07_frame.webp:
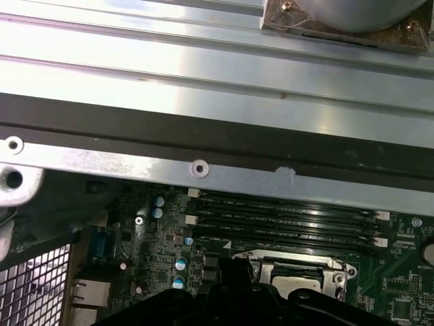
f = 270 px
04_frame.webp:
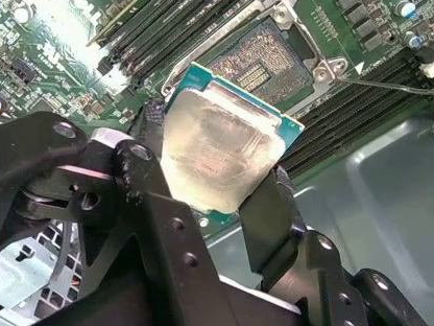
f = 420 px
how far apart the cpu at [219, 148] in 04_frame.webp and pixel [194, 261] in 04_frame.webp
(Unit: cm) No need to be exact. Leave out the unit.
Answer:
7
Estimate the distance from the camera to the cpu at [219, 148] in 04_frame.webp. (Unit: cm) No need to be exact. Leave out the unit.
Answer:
14
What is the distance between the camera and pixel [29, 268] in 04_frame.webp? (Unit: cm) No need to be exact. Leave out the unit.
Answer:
24
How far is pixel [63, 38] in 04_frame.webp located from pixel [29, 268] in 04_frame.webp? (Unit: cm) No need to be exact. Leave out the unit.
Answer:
14
